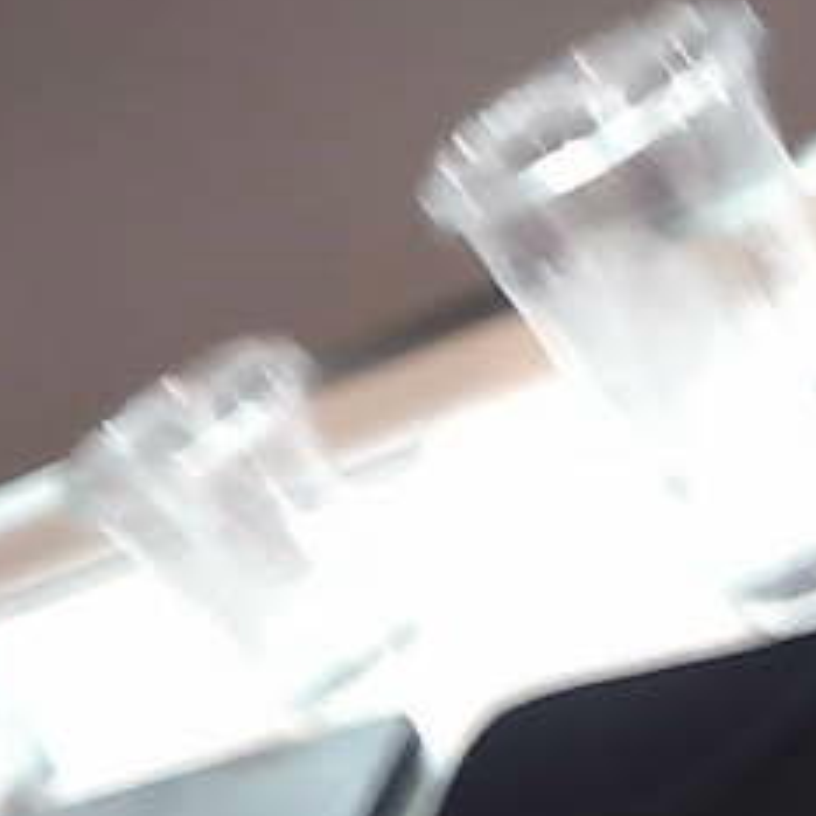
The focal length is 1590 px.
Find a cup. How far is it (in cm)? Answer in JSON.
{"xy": [625, 190], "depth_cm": 37.0}
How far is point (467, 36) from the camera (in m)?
0.719
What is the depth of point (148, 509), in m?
0.497
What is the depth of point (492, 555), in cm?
58.8
